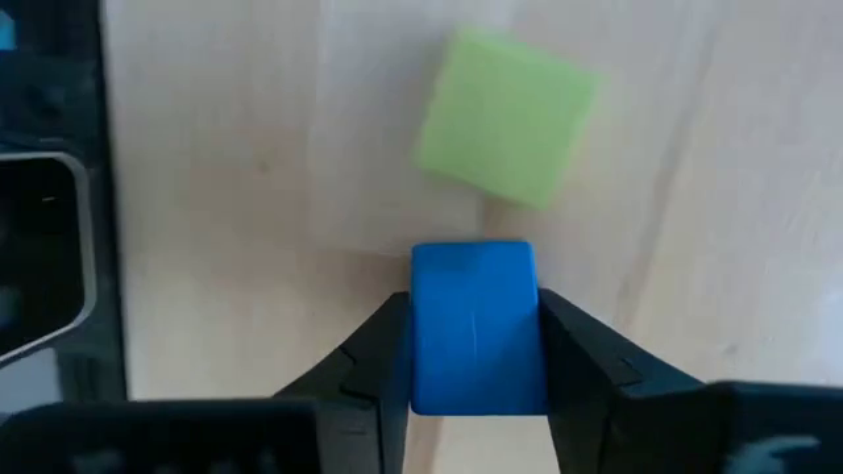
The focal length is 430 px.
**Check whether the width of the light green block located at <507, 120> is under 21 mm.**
no

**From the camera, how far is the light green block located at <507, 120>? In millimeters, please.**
~91 mm

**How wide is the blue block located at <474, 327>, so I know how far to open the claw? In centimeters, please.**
~2.7 cm

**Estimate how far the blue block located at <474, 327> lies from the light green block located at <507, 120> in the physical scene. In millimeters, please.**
~45 mm

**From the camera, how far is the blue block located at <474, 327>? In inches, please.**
~3.7 in

